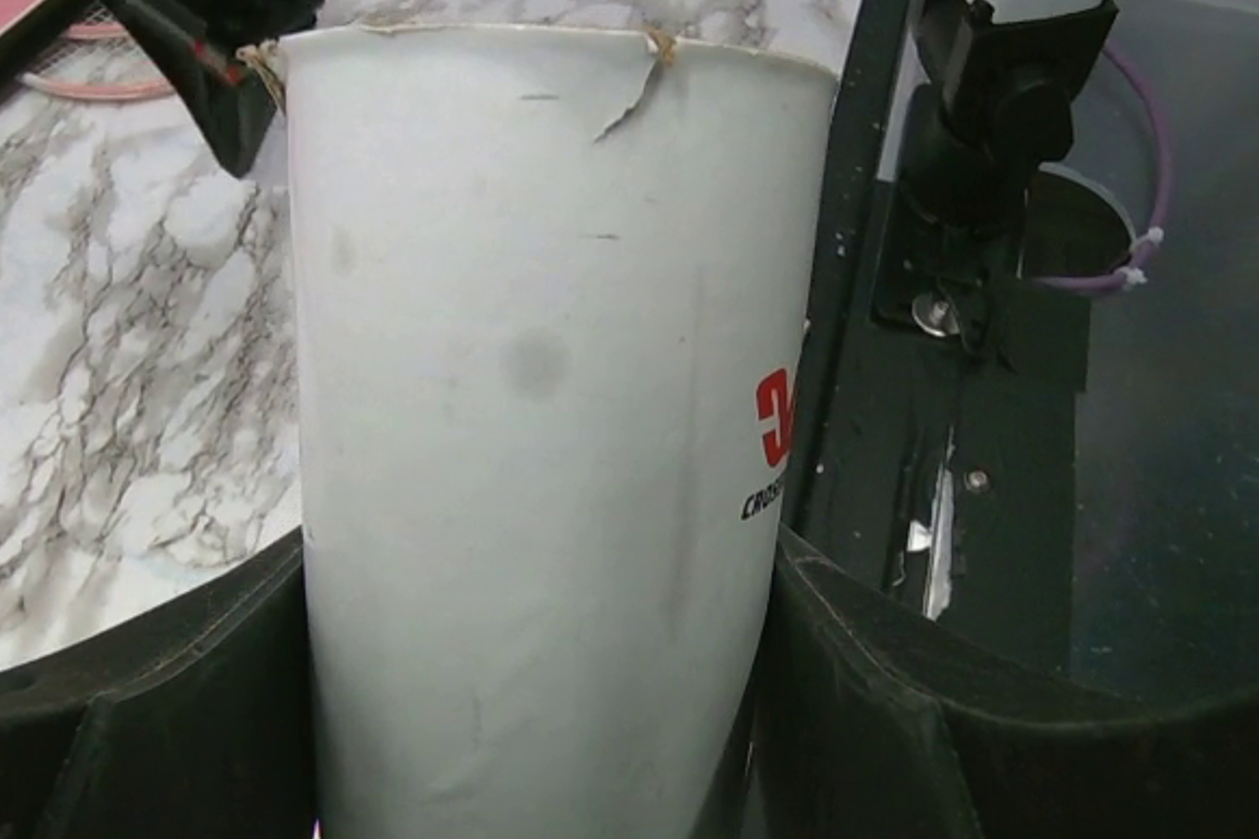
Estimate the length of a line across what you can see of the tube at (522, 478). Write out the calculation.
True size ≈ 5.5 cm
Edge pixels: (302, 478), (783, 478)
Apparent size = 783 - 302 = 481 px
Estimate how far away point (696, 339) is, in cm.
8.2
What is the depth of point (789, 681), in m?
0.10
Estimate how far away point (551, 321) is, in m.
0.08
